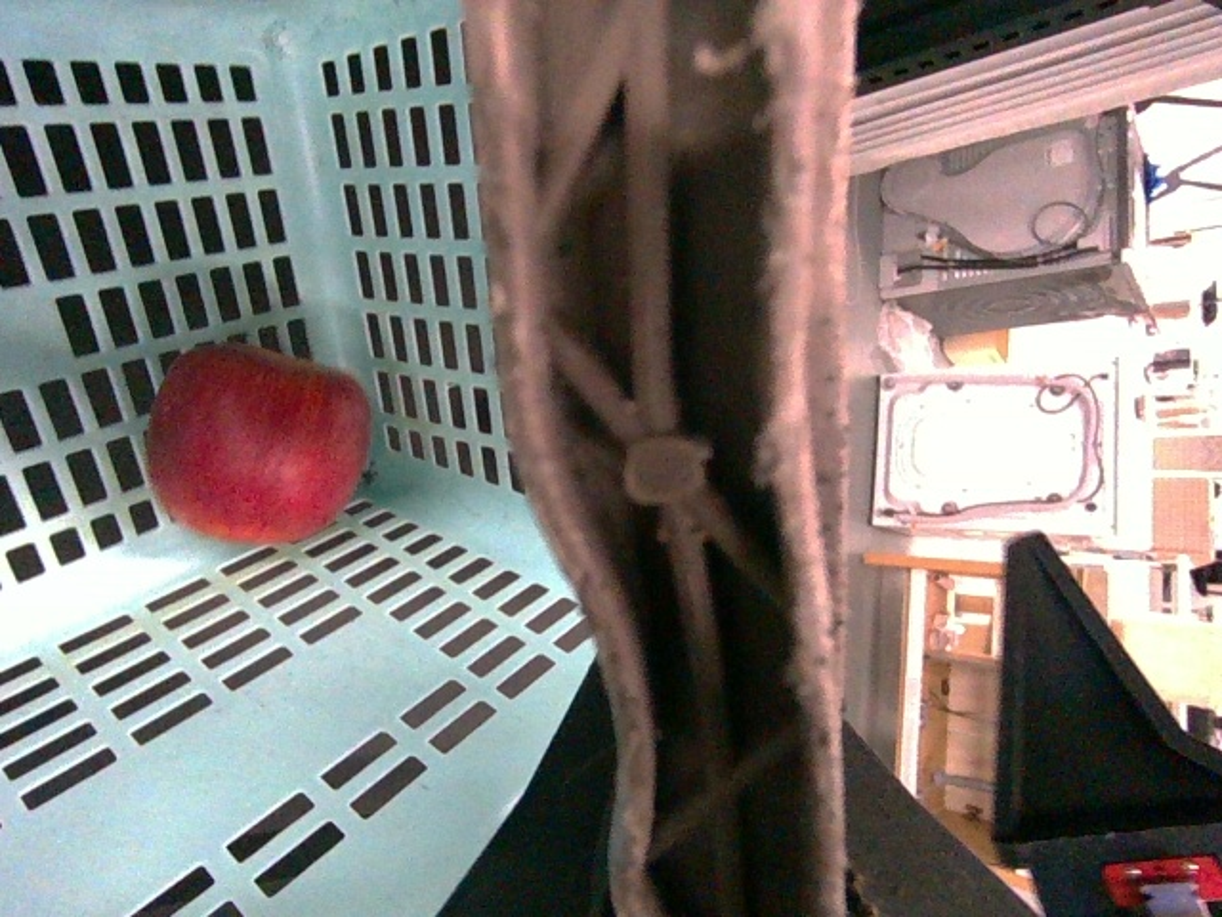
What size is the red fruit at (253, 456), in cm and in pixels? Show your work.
True size ≈ 6.8 cm
Endpoints: (231, 539), (280, 356)
Size in pixels = √((280 − 231)² + (539 − 356)²) = 189 px
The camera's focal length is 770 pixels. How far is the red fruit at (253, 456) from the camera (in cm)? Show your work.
Distance from the camera = focal length × true size / size in pixels = 770 × 6.8 / 189 = 27.7 cm
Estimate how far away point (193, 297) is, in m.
0.29
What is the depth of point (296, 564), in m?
0.32
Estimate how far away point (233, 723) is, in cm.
24.4
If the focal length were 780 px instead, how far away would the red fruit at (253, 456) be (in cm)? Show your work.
Distance from the camera = focal length × true size / size in pixels = 780 × 6.8 / 189 = 28.1 cm
